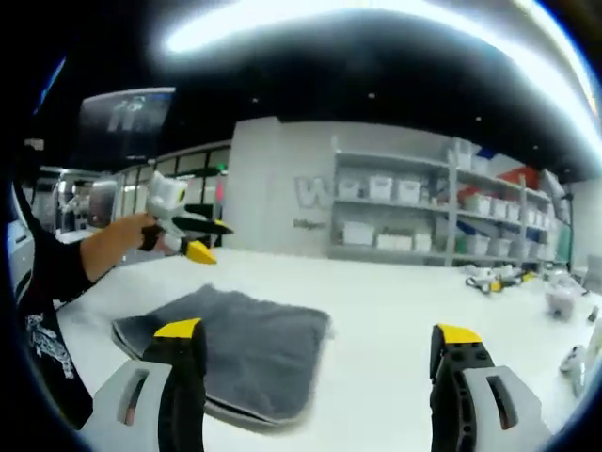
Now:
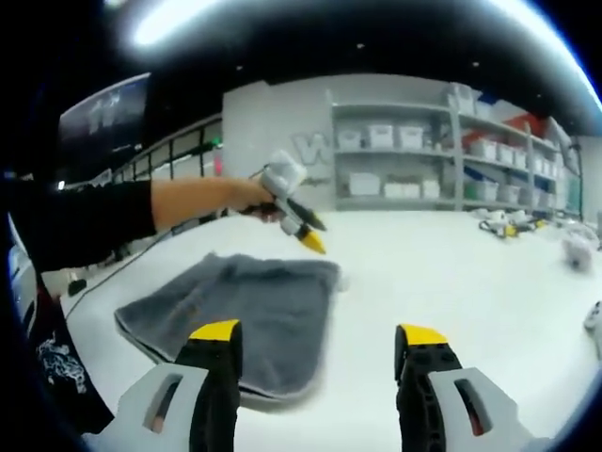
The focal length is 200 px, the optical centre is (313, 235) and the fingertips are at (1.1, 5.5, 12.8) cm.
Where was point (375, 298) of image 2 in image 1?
[360, 347]
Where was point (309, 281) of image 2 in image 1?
[301, 325]
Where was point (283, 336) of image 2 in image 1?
[276, 372]
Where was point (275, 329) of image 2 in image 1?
[268, 365]
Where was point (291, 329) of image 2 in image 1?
[283, 367]
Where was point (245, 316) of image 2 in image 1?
[240, 351]
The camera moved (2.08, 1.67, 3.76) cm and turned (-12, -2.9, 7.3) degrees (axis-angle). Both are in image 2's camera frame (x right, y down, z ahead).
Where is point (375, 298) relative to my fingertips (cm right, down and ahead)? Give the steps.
Same point in image 1: (360, 347)
Lens distortion: too large to triangulate
Depth by eye ≈ 30.9 cm
Right of the camera ≈ 10.3 cm
Down from the camera ≈ 10.5 cm
From the fingertips = (right, down, depth) − fingertips = (10.3, 10.5, 30.9) − (1.1, 5.5, 12.8) = (9.2, 5.0, 18.1) cm
Between the fingers? no
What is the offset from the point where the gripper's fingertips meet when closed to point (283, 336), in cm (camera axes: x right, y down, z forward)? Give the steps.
Same point in image 1: (276, 372)
Lens distortion: significant, but it mostly cancels in the depth
Corrected for the turn = (276, 372) rotated by (12, 2.9, -7.3) degrees = (303, 319)
Parallax in x = 303 − 283 = 20 px
Pixels from centre = 303 − 313 = -10 px
Depth = (focal length × move right − pixels from centre × move ahead) / parallax = (200 × 2.08 − (-10) × 3.76) / 20 = (416 − (-37.6)) / 20 = 453.6 / 20 = 22.7 cm
Right of the camera ≈ -3.8 cm
Down from the camera ≈ 12.7 cm
From the fingertips = (right, down, depth) − fingertips = (-3.8, 12.7, 22.7) − (1.1, 5.5, 12.8) = (-4.9, 7.2, 9.9) cm
Between the fingers? no
